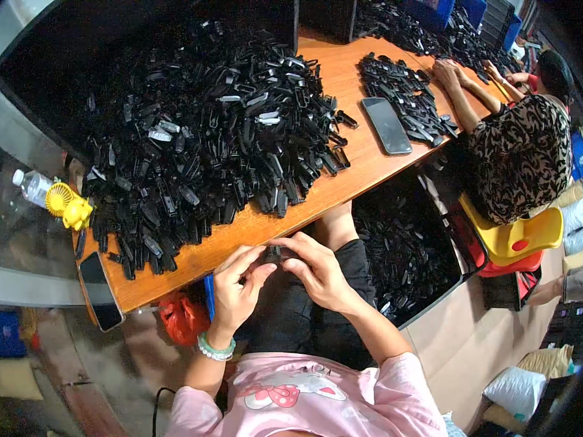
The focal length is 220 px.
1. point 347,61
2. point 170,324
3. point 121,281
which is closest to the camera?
point 121,281

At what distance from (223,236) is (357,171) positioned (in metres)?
0.286

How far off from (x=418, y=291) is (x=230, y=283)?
72.6cm

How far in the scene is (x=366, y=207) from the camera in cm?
80.5

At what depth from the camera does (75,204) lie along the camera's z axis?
0.300 m

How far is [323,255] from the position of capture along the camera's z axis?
27.0 cm

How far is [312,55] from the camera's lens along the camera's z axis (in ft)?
1.734

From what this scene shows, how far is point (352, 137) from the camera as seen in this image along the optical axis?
44.8 cm

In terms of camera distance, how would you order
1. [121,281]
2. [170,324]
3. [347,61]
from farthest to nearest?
[170,324]
[347,61]
[121,281]

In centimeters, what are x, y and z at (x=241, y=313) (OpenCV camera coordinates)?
(-6.1, 12.1, 26.0)

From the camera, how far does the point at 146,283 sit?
13.79 inches

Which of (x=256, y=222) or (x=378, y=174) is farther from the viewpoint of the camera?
(x=378, y=174)

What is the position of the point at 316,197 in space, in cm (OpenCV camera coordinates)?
(4.6, -3.8, 40.4)

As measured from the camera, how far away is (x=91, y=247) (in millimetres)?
351

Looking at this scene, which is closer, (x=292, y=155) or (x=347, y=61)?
(x=292, y=155)

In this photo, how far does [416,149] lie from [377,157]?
4.44 inches

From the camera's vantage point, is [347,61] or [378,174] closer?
[378,174]

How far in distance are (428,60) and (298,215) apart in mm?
851

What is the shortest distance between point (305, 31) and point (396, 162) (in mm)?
536

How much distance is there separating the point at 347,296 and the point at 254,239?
0.617 feet

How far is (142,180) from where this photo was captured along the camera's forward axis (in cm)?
34.1

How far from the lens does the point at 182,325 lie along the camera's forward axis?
2.482ft

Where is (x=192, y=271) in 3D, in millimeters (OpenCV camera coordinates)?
(-176, 96, 364)
